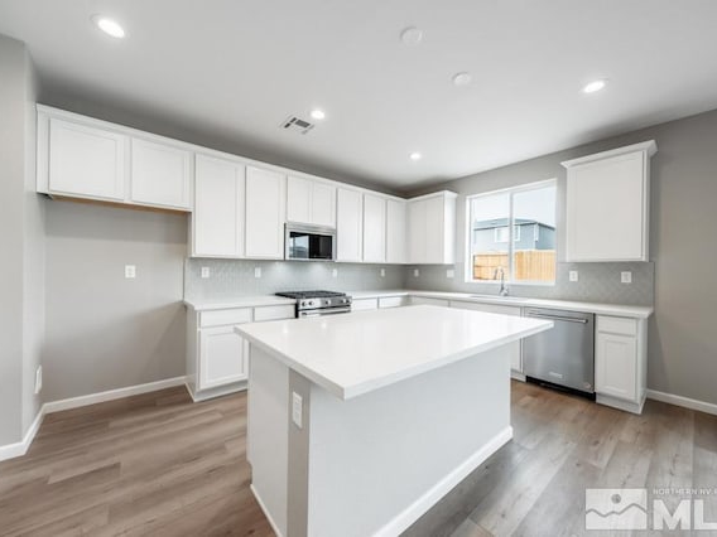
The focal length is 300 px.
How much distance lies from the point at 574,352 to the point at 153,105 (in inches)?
184

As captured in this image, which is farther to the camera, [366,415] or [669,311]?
[669,311]

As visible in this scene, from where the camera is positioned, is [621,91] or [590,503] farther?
[621,91]

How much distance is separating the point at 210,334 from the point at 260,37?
245 centimetres

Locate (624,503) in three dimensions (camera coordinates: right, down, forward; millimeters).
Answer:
(1449, 1285, 1630)

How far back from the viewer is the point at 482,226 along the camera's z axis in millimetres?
4518

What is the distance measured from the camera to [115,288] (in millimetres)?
2828

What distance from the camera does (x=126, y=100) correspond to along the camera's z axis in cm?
262

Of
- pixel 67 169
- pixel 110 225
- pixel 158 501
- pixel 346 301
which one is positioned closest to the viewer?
pixel 158 501

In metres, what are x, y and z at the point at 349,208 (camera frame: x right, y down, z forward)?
(-0.14, -0.88, 4.32)

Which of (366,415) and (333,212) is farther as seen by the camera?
(333,212)

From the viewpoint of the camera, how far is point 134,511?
1529 mm

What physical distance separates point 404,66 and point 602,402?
3475mm

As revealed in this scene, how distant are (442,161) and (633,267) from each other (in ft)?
8.01

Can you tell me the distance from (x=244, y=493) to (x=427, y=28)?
9.61ft

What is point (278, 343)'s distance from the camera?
1.34 m

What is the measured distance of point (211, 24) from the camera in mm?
1797

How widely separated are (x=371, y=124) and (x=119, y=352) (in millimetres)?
3369

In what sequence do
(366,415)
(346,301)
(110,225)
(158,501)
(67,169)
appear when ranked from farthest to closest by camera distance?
(346,301) > (110,225) > (67,169) > (158,501) > (366,415)

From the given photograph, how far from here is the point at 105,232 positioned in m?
2.78

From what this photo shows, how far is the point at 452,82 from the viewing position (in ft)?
7.65

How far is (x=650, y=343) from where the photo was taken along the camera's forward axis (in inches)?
118

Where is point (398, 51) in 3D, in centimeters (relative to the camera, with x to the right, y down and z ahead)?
(27, -147, 200)
